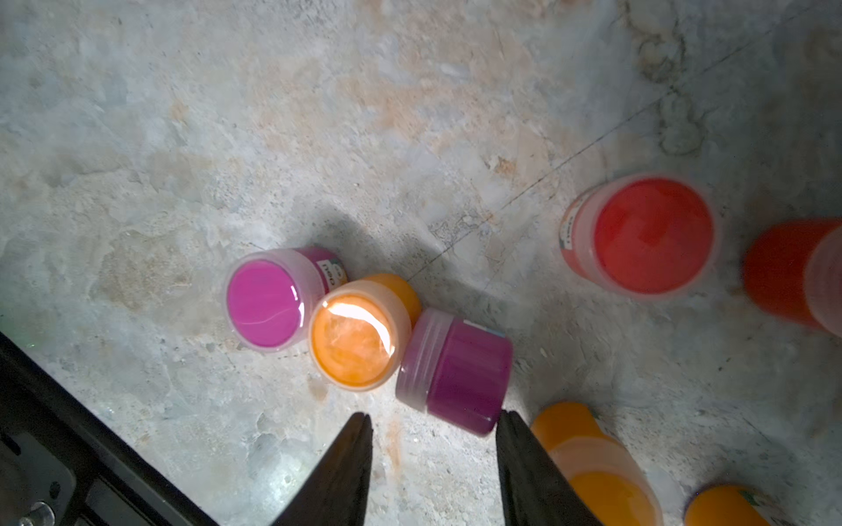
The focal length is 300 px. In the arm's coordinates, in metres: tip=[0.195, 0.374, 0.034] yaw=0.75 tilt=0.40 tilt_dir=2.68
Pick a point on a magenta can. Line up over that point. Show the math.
Magenta can: at (455, 371)
Going straight down, the gripper lands at: (430, 423)
Gap right in the picture ≈ 0.008 m
Gap up in the picture ≈ 0.017 m
Picture right, in the arm's axes = (cos(yaw), sin(yaw)) = (cos(0.75), sin(0.75)) = (0.732, 0.682)
Picture up, in the arm's axes = (-sin(yaw), cos(yaw)) = (-0.682, 0.732)
Move = gap right × picture right + gap up × picture up = 0.008 × (0.732, 0.682) + 0.017 × (-0.682, 0.732) = (-0.006, 0.018) m
Goal = tip + move = (0.195, 0.374) + (-0.006, 0.018) = (0.189, 0.392) m
Length of the move = √((-0.006)² + 0.018²) = 0.019 m
Lined up before moving (within 0.02 m)? 0.019 < 0.02, so yes
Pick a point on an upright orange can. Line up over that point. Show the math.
Upright orange can: at (353, 341)
Going straight down, the gripper lands at: (430, 423)
Gap right in the picture ≈ -0.026 m
Gap up in the picture ≈ 0.025 m
Picture right, in the arm's axes = (cos(yaw), sin(yaw)) = (cos(0.75), sin(0.75)) = (0.732, 0.682)
Picture up, in the arm's axes = (-sin(yaw), cos(yaw)) = (-0.682, 0.732)
Move = gap right × picture right + gap up × picture up = -0.026 × (0.732, 0.682) + 0.025 × (-0.682, 0.732) = (-0.036, 0.001) m
Goal = tip + move = (0.195, 0.374) + (-0.036, 0.001) = (0.159, 0.375) m
Length of the move = √((-0.036)² + 0.001²) = 0.036 m
Lined up before moving (within 0.02 m)? 0.036 ≥ 0.02, so no
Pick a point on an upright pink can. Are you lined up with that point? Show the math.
Upright pink can: at (267, 303)
Going straight down, the gripper lands at: (430, 423)
Gap right in the picture ≈ -0.057 m
Gap up in the picture ≈ 0.035 m
Picture right, in the arm's axes = (cos(yaw), sin(yaw)) = (cos(0.75), sin(0.75)) = (0.732, 0.682)
Picture up, in the arm's axes = (-sin(yaw), cos(yaw)) = (-0.682, 0.732)
Move = gap right × picture right + gap up × picture up = -0.057 × (0.732, 0.682) + 0.035 × (-0.682, 0.732) = (-0.066, -0.013) m
Goal = tip + move = (0.195, 0.374) + (-0.066, -0.013) = (0.129, 0.361) m
Length of the move = √((-0.066)² + (-0.013)²) = 0.067 m
Lined up (within 0.02 m)? 0.067 ≥ 0.02, so no
